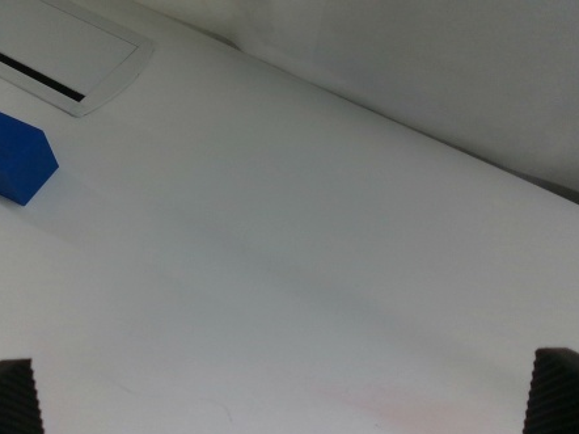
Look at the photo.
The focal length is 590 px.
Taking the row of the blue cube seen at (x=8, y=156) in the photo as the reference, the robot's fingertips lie below it.
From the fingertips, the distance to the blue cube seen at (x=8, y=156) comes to 43.6 centimeters.
